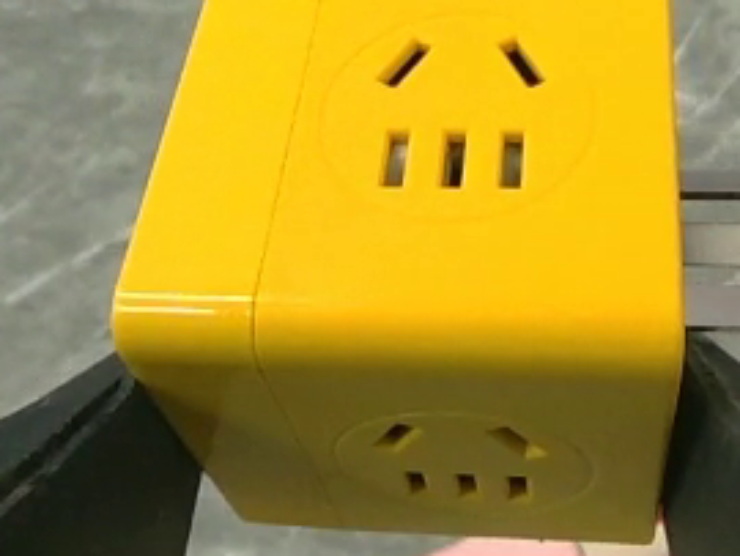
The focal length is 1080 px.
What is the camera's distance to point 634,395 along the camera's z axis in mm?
108

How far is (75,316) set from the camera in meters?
0.410

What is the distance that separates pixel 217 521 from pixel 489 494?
22.6 cm

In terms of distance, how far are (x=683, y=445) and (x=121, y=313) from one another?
65mm

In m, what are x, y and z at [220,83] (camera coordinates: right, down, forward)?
(-0.017, -0.023, 0.126)

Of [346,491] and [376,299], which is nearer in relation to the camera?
[376,299]

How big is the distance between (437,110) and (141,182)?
1.093 ft

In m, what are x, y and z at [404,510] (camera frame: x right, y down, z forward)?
(0.005, 0.030, 0.139)

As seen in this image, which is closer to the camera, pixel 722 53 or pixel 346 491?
pixel 346 491

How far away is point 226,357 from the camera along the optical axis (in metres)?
0.112

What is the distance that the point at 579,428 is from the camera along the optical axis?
0.377ft

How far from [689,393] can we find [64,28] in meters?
0.447

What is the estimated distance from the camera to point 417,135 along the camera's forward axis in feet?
0.386

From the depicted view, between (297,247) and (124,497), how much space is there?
32 millimetres

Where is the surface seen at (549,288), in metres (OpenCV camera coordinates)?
(0.018, 0.001, 0.106)

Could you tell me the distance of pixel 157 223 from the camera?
0.384 feet

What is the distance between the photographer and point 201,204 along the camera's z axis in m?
0.117

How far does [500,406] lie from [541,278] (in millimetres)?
15

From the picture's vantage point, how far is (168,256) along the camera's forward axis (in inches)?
4.50

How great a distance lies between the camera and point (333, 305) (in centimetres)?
10.9

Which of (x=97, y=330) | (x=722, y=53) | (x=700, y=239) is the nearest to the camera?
(x=700, y=239)

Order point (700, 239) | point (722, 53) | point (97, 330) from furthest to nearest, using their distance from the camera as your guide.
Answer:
1. point (97, 330)
2. point (722, 53)
3. point (700, 239)

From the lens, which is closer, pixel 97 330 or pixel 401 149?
pixel 401 149
